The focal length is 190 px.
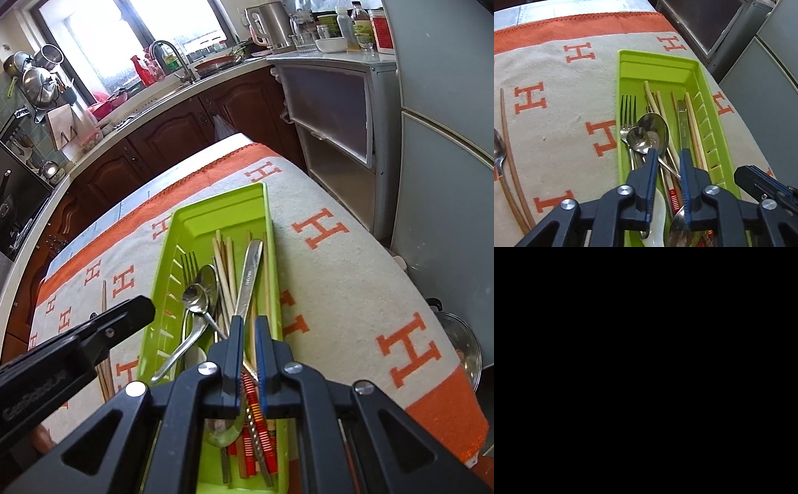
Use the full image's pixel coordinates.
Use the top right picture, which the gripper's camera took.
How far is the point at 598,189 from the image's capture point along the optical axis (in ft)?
0.61

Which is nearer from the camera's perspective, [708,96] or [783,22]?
[708,96]

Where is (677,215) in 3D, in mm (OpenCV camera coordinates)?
(28, 90, 166)

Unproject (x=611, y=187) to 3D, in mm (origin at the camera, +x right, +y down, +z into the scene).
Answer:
(-38, 68, 190)

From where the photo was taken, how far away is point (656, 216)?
174mm

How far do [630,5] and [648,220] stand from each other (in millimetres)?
450

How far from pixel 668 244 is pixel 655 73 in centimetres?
22.1

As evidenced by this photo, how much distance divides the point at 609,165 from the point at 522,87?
0.16 m

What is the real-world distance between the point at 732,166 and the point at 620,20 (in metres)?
0.33

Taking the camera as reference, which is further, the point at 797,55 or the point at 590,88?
the point at 797,55

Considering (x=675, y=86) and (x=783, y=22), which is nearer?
(x=675, y=86)

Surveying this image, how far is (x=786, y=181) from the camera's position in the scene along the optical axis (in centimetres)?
49.4

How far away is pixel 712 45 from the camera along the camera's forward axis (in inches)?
26.53

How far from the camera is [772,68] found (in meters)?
0.48

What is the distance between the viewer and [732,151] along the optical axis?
0.24m

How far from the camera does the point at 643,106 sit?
0.807ft

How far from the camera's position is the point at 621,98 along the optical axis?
240 millimetres
